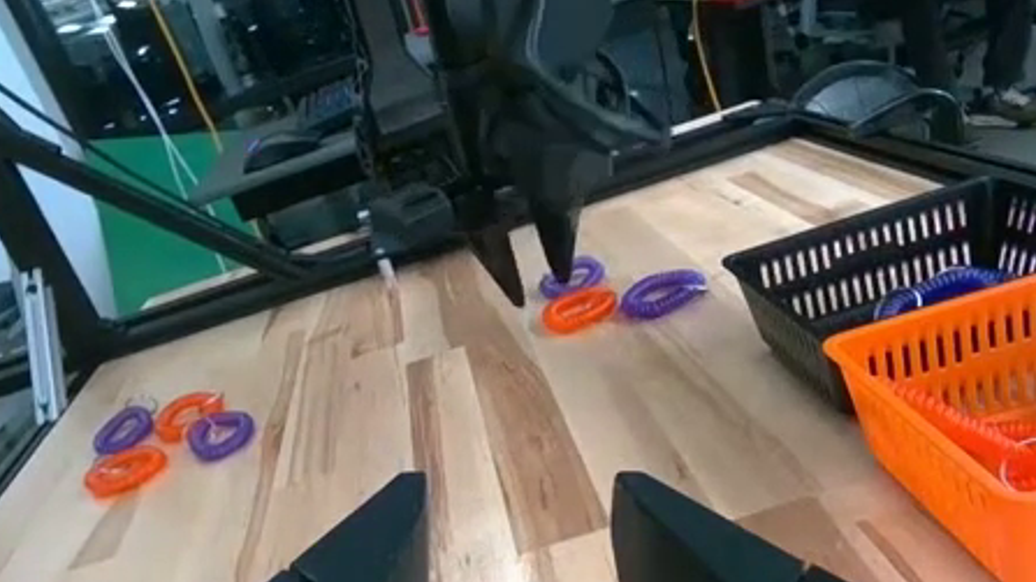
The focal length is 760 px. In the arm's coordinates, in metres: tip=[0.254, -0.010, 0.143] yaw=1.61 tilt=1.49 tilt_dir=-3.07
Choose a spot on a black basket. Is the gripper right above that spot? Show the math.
Black basket: at (1011, 228)
Spot straight below the gripper: below the picture
Gap right in the picture ≈ 0.252 m
Gap up in the picture ≈ 0.295 m
Picture right, in the arm's axes = (cos(yaw), sin(yaw)) = (cos(1.61), sin(1.61)) = (-0.039, 0.999)
Picture up, in the arm's axes = (-sin(yaw), cos(yaw)) = (-0.999, -0.039)
Move = gap right × picture right + gap up × picture up = 0.252 × (-0.039, 0.999) + 0.295 × (-0.999, -0.039) = (-0.305, 0.240) m
New position = tip + move = (0.254, -0.010) + (-0.305, 0.240) = (-0.051, 0.230) m
Distance to move = √((-0.305)² + 0.240²) = 0.388 m
Lined up (within 0.02 m)? 0.388 ≥ 0.02, so no
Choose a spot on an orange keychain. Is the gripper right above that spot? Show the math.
Orange keychain: at (582, 304)
Spot straight below the gripper: below the picture
Gap right in the picture ≈ 0.033 m
Gap up in the picture ≈ 0.410 m
Picture right, in the arm's axes = (cos(yaw), sin(yaw)) = (cos(1.61), sin(1.61)) = (-0.039, 0.999)
Picture up, in the arm's axes = (-sin(yaw), cos(yaw)) = (-0.999, -0.039)
Move = gap right × picture right + gap up × picture up = 0.033 × (-0.039, 0.999) + 0.410 × (-0.999, -0.039) = (-0.411, 0.017) m
New position = tip + move = (0.254, -0.010) + (-0.411, 0.017) = (-0.157, 0.007) m
Distance to move = √((-0.411)² + 0.017²) = 0.411 m
Lined up (within 0.02 m)? 0.411 ≥ 0.02, so no
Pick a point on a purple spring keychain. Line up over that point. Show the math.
Purple spring keychain: at (666, 291)
Spot straight below the gripper: below the picture
Gap right in the picture ≈ 0.090 m
Gap up in the picture ≈ 0.395 m
Picture right, in the arm's axes = (cos(yaw), sin(yaw)) = (cos(1.61), sin(1.61)) = (-0.039, 0.999)
Picture up, in the arm's axes = (-sin(yaw), cos(yaw)) = (-0.999, -0.039)
Move = gap right × picture right + gap up × picture up = 0.090 × (-0.039, 0.999) + 0.395 × (-0.999, -0.039) = (-0.398, 0.075) m
New position = tip + move = (0.254, -0.010) + (-0.398, 0.075) = (-0.144, 0.065) m
Distance to move = √((-0.398)² + 0.075²) = 0.405 m
Lined up already (within 0.02 m)? 0.405 ≥ 0.02, so no
